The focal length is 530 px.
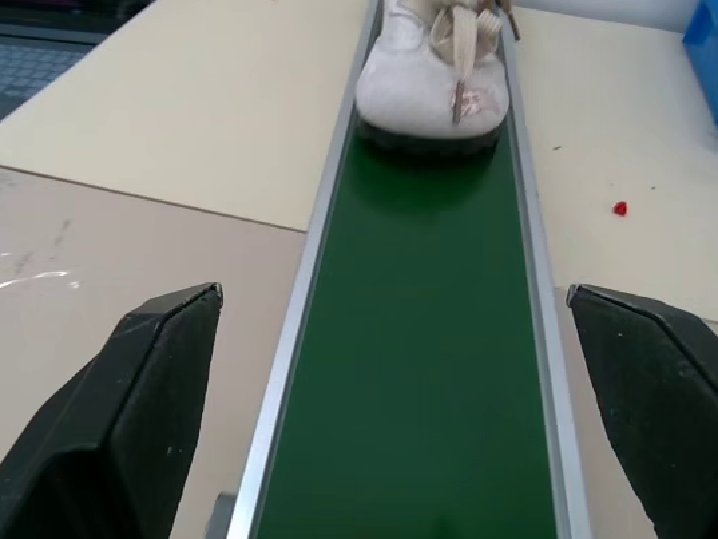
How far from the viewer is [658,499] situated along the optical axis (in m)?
0.073

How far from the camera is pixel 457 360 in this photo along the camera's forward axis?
16.8cm

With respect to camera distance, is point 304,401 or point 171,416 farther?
point 304,401

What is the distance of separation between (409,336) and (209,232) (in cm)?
16.7

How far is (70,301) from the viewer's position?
0.257 meters

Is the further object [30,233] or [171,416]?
[30,233]

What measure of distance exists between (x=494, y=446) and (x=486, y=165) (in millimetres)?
140

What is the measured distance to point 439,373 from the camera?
0.536ft

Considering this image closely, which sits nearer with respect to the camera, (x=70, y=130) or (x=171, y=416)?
(x=171, y=416)

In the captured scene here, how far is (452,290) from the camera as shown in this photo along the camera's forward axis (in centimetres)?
18.8

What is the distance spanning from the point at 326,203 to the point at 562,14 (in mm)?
452

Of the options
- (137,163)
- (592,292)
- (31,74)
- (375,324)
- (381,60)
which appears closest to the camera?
(592,292)

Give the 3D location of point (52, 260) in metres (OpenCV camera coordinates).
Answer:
(-0.162, -0.005, 0.274)

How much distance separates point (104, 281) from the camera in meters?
0.267

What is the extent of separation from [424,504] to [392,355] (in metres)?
0.047

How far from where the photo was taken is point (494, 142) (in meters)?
0.247

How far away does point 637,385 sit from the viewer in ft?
0.263

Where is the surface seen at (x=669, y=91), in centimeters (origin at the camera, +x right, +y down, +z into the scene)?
(26.2, -15.0, 44.2)

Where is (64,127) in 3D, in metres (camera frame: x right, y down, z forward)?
(-0.201, -0.097, 0.355)

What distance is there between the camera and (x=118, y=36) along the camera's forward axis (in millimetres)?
449

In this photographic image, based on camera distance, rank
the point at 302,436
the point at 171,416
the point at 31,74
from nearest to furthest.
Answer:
the point at 171,416 → the point at 302,436 → the point at 31,74
